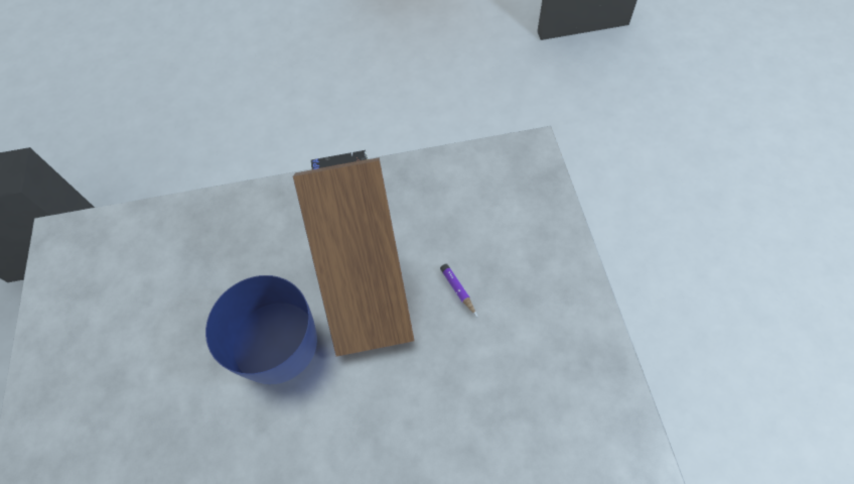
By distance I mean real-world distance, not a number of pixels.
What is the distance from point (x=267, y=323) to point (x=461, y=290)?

283 millimetres.

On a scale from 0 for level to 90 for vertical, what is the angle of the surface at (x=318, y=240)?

45°.

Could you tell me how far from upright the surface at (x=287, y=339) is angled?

90°.

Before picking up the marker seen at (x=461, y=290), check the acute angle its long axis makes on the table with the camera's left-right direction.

60°.

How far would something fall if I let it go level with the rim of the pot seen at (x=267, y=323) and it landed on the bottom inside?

77 millimetres.

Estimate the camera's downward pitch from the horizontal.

62°.

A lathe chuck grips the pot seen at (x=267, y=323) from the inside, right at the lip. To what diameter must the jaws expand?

132 millimetres.

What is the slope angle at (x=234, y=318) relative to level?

83°.

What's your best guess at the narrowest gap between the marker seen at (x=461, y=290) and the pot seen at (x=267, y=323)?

197 millimetres.

